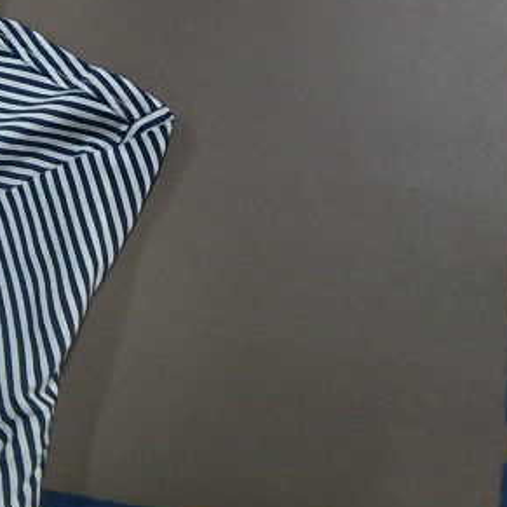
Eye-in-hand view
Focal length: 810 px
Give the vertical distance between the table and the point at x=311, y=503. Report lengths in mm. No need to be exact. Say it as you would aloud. Zero millimetres.
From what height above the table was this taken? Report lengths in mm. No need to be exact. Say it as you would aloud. Three hundred sixty-four millimetres.
